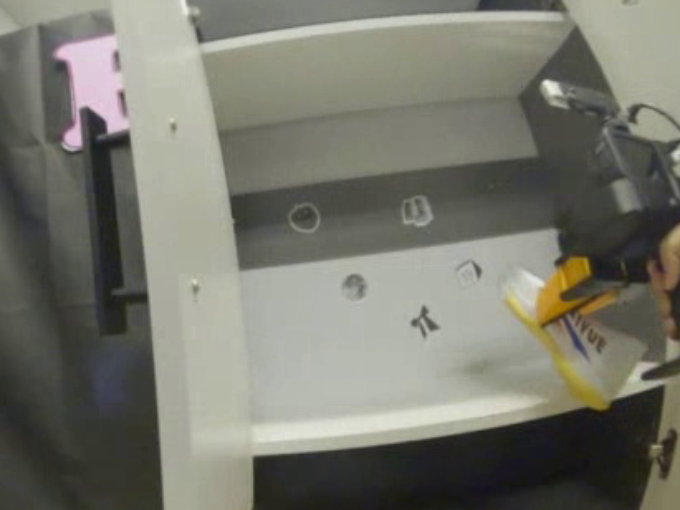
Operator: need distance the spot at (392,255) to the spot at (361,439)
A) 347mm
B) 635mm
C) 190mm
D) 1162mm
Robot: A)
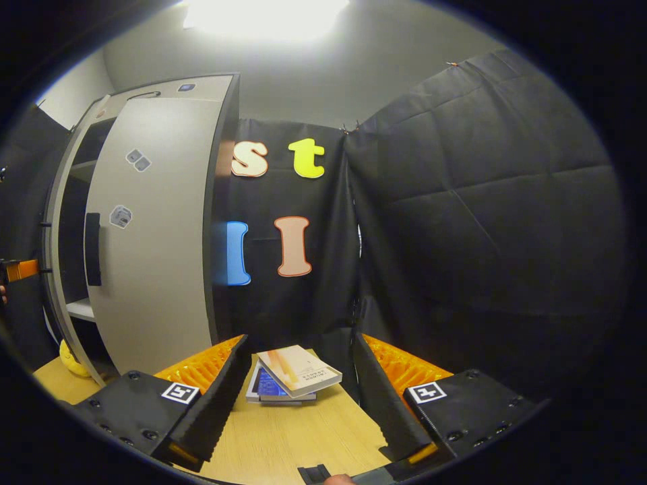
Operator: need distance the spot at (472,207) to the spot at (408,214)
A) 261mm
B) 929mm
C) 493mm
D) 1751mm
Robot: A)
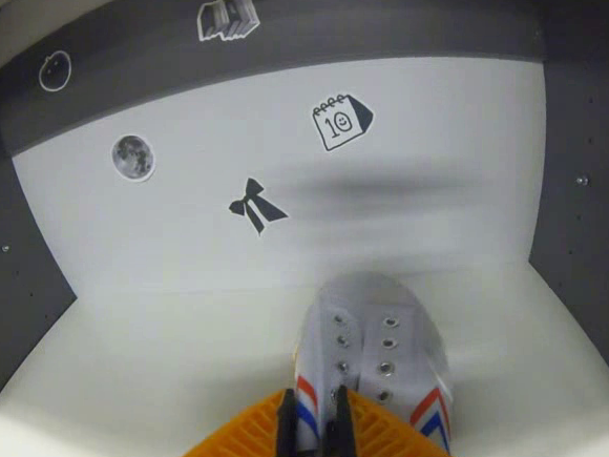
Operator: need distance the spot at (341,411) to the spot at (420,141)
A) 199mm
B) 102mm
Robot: A)
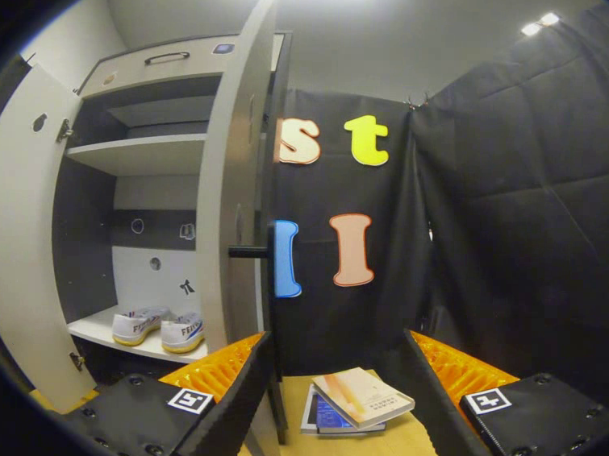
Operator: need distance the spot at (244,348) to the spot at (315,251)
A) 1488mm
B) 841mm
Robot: B)
